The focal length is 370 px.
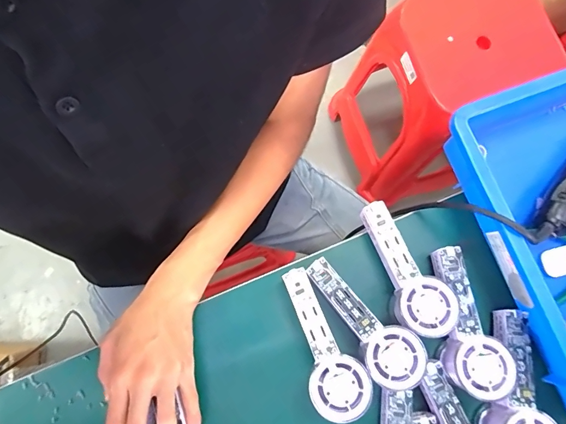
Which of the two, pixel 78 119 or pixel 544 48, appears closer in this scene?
pixel 78 119

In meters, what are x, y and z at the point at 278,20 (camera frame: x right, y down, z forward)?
(-0.003, -0.119, 0.233)

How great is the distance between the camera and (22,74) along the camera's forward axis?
0.580 feet

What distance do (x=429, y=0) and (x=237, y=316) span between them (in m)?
0.77

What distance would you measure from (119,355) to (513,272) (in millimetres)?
417

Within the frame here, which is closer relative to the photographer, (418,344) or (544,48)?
(418,344)

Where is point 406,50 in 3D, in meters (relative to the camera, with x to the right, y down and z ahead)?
(0.257, -0.336, 0.776)

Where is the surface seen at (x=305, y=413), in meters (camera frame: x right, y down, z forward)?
(0.025, 0.224, 0.415)

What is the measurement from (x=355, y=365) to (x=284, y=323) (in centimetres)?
9.7

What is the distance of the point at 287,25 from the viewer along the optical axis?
0.24m

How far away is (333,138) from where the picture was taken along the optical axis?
1244 millimetres

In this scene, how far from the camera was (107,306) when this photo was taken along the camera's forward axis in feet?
1.89

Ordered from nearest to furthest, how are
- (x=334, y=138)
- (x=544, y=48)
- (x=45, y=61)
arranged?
(x=45, y=61), (x=544, y=48), (x=334, y=138)

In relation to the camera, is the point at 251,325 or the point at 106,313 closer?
the point at 251,325

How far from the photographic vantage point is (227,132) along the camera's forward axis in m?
0.30

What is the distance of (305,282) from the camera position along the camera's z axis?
39.6 centimetres

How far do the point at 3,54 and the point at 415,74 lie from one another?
75.4 centimetres

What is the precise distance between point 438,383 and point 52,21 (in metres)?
0.42

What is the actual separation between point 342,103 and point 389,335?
0.88 meters

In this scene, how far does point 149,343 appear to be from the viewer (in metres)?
0.36

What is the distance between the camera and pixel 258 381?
422 mm

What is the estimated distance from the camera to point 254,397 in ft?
1.38

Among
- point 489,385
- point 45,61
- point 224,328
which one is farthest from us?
point 224,328
